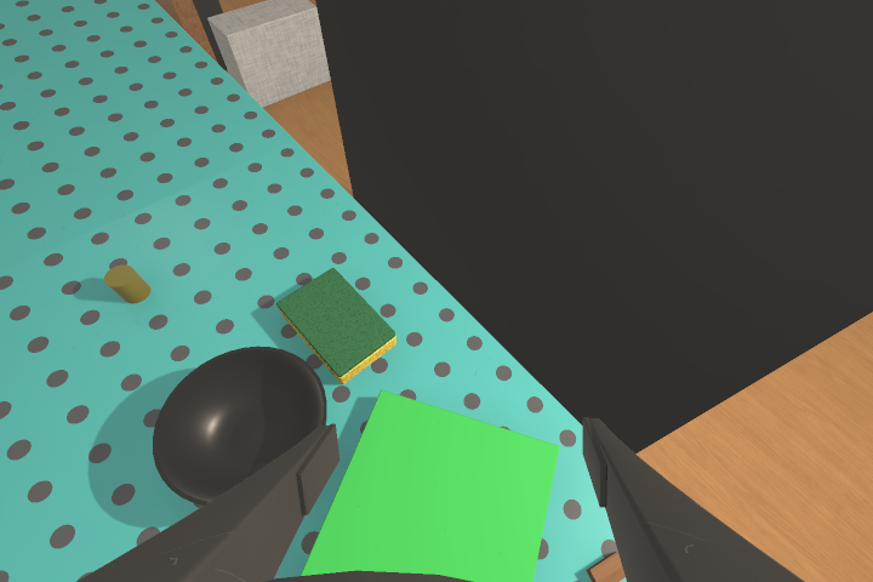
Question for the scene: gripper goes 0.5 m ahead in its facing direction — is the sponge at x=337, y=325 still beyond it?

no

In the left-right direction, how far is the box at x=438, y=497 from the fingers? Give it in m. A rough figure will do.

0.04 m to the left

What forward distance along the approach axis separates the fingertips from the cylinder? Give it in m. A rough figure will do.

approximately 0.29 m

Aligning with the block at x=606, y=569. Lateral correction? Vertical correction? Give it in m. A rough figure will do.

0.10 m to the right and 0.23 m down

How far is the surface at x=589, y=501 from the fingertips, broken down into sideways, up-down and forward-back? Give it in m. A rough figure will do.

0.09 m to the right, 0.20 m down and 0.23 m forward

